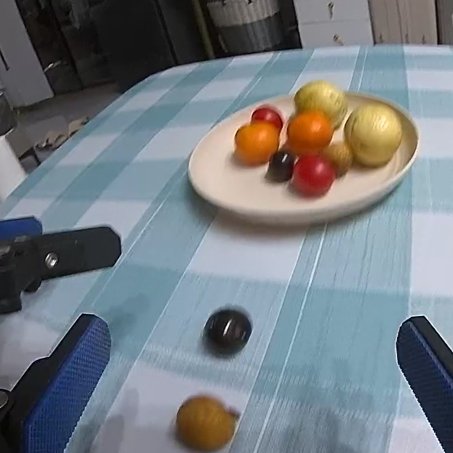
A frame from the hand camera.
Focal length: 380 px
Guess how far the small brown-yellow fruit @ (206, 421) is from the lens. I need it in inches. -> About 6.6 in from the camera.
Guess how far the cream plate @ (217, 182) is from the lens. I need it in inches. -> About 13.6 in from the camera.
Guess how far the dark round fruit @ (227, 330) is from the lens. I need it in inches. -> About 8.4 in from the camera.
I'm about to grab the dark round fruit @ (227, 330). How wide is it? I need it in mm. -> Around 28 mm across.
